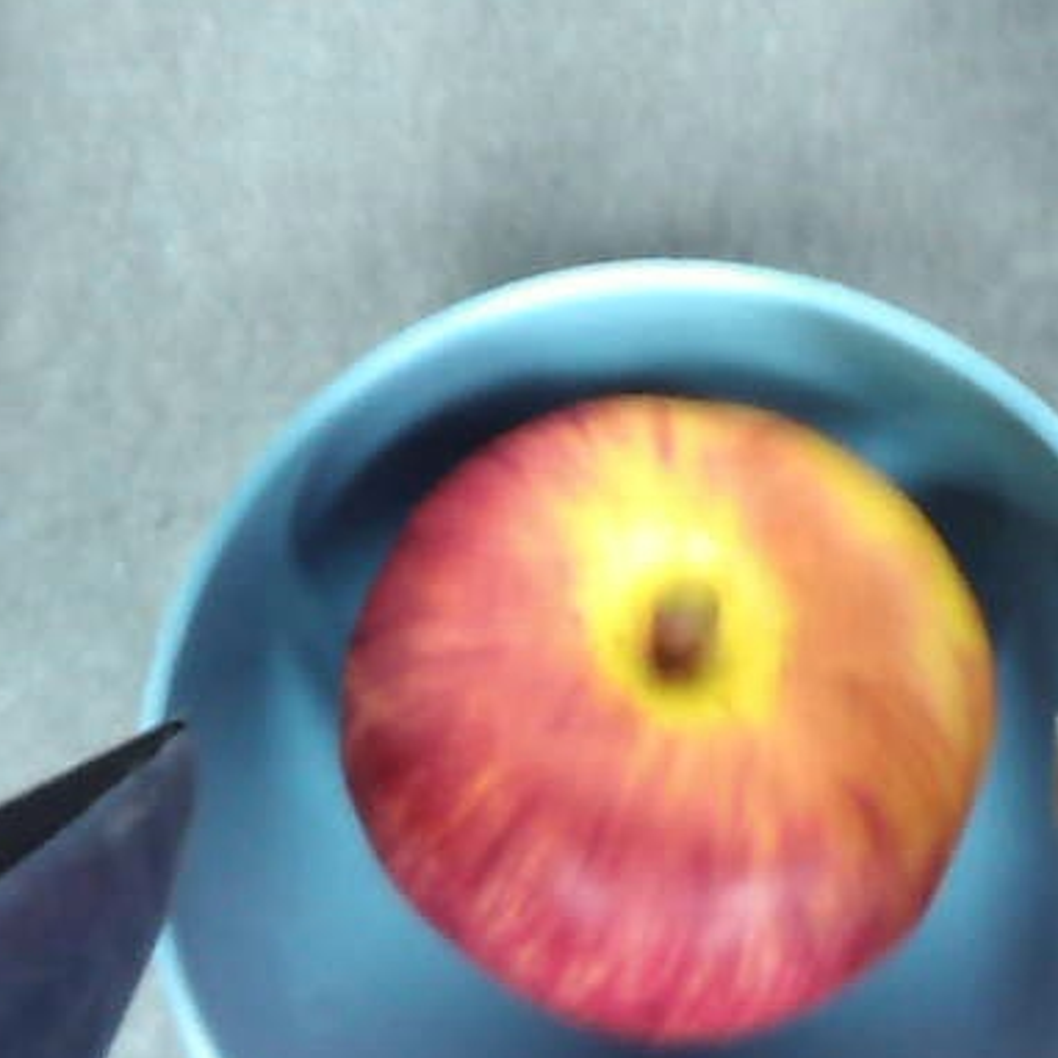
1. Give me the width of the apple, please.
[a] 3.5 centimetres
[b] 7.0 centimetres
b
2. checking depth order, the apple or the blue bowl nearer the camera?
[a] the apple
[b] the blue bowl
a
